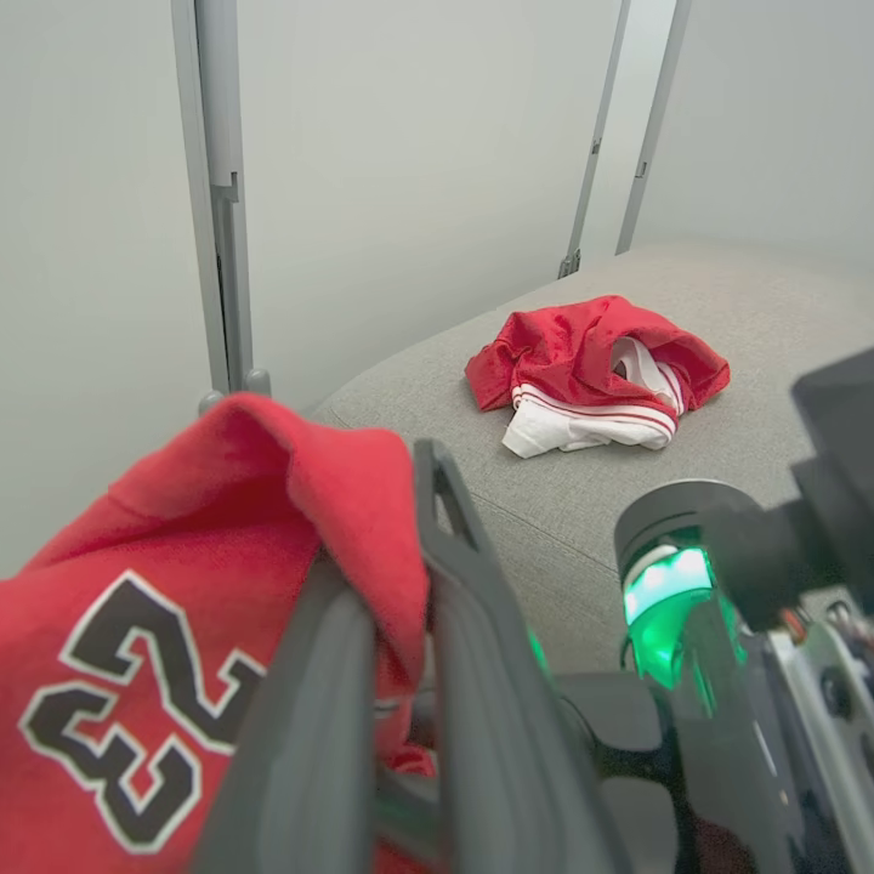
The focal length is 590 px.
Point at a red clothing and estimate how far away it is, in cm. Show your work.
Location: (550, 350)
Edges: (482, 349), (727, 363)
Size in pixels = √((727 − 482)² + (363 − 349)²) = 245 px
Physical size ≈ 21.6 cm
Depth = focal length × physical size / size in pixels = 590 × 21.6 / 245 = 52.0 cm
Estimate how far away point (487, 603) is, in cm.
6.8
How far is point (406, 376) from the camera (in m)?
0.601
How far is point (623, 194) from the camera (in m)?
1.480
